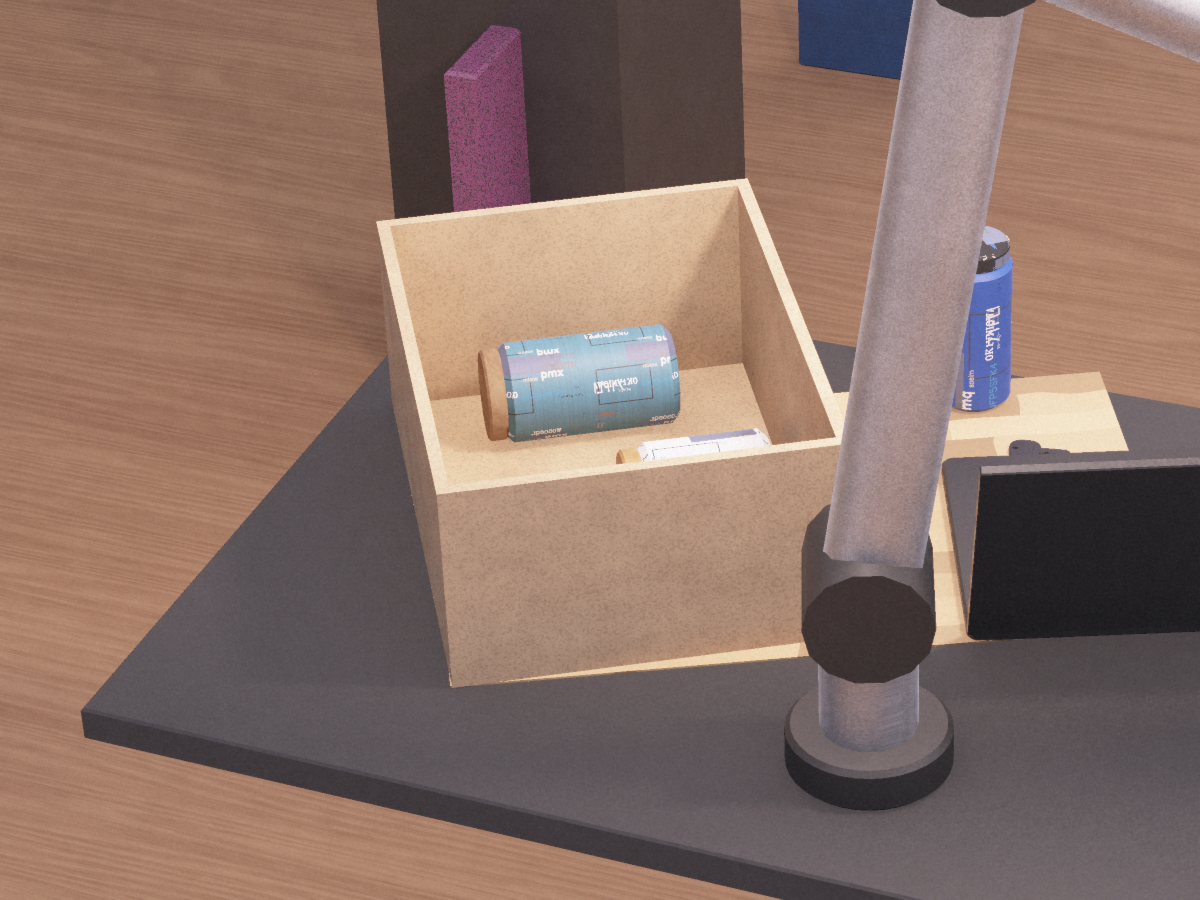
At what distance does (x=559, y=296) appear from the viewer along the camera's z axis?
3067 millimetres

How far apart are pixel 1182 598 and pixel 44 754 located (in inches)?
64.60

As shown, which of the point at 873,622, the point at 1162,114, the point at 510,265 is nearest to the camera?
the point at 873,622

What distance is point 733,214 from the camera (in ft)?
10.01

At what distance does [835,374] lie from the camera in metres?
3.12

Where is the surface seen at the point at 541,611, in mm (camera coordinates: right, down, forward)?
(-42, 117, 2750)

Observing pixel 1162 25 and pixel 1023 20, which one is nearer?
pixel 1162 25

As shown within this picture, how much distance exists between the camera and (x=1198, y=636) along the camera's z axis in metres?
2.79

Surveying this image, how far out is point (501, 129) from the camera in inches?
167.22

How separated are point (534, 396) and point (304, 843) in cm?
102.5

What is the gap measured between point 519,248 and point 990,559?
21.03 inches

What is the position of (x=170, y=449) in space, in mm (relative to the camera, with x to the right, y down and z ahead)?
(-511, -1, 4519)

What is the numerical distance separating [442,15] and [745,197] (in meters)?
1.32

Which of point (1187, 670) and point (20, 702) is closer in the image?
point (1187, 670)

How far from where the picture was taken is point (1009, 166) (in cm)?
500.9

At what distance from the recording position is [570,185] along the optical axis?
14.212 feet

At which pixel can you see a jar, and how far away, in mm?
(579, 384), 2996 mm

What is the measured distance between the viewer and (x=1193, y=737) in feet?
8.82
